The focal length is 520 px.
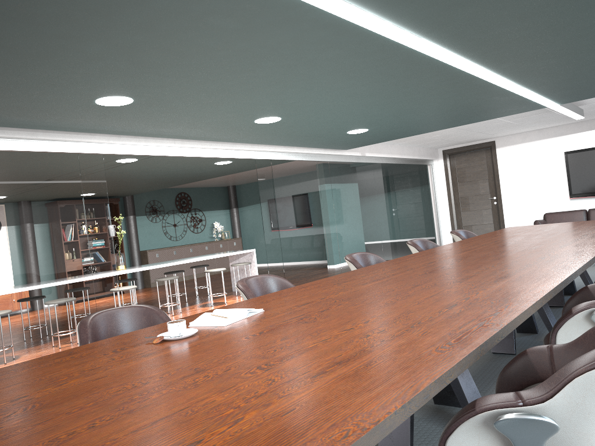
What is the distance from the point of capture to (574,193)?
8.83 m

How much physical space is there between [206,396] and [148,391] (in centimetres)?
18

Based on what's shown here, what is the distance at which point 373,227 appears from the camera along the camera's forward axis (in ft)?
27.1

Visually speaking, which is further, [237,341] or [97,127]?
[97,127]

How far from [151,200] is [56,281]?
798 centimetres

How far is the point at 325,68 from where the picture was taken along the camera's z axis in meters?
3.33

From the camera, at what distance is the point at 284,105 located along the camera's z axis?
426 cm

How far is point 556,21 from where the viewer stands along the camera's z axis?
2937mm

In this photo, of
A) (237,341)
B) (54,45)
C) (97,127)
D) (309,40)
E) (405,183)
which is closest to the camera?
(237,341)

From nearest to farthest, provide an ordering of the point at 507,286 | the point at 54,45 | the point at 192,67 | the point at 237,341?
the point at 237,341, the point at 507,286, the point at 54,45, the point at 192,67

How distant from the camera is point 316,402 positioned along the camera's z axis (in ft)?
3.39

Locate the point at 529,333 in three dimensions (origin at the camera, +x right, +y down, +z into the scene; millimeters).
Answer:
(1790, 849, 3974)

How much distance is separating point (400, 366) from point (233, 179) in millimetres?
11188

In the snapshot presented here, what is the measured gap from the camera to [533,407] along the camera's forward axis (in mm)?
1053

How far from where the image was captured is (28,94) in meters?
3.15

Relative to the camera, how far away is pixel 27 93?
3128 mm

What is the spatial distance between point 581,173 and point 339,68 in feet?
23.0

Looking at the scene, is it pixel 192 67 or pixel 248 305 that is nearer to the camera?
pixel 248 305

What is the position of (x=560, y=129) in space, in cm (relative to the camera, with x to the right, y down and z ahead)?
(459, -163, 899)

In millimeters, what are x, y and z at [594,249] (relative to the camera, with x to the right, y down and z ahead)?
(1730, 154, 3005)

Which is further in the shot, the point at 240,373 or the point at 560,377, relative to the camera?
the point at 240,373

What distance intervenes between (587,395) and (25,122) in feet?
13.0

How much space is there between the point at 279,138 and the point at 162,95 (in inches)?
96.9
